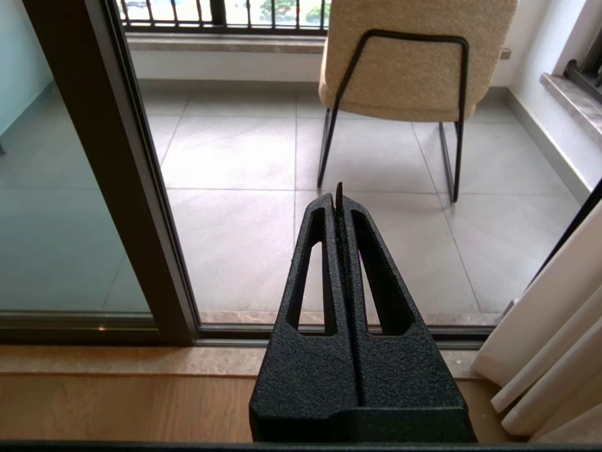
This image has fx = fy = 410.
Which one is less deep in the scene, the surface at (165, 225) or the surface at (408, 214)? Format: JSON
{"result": "surface at (165, 225)"}
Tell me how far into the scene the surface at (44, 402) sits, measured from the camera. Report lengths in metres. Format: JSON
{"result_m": 1.07}
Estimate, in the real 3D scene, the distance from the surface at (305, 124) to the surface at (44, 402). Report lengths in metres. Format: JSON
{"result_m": 1.65}
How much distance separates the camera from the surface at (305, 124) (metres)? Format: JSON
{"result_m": 2.17}
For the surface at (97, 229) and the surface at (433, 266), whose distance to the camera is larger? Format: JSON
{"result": "surface at (433, 266)"}
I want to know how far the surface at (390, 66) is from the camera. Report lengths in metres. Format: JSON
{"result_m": 1.35}
